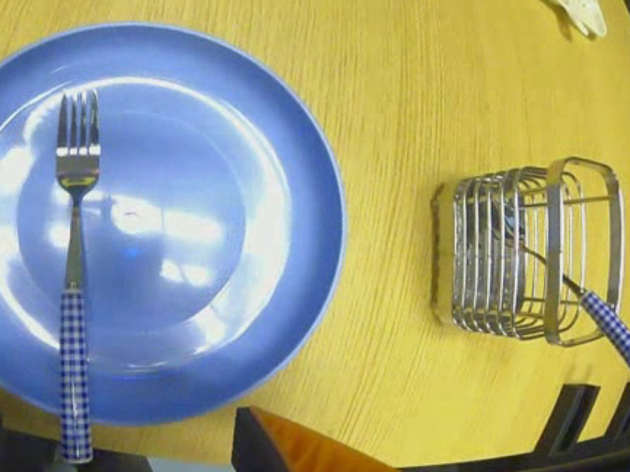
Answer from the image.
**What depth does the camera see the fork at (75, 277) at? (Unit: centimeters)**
19.7 centimeters

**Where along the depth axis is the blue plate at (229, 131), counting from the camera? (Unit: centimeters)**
24.8 centimeters

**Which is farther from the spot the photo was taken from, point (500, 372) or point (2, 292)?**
point (500, 372)

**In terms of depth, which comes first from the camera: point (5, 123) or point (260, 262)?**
point (5, 123)

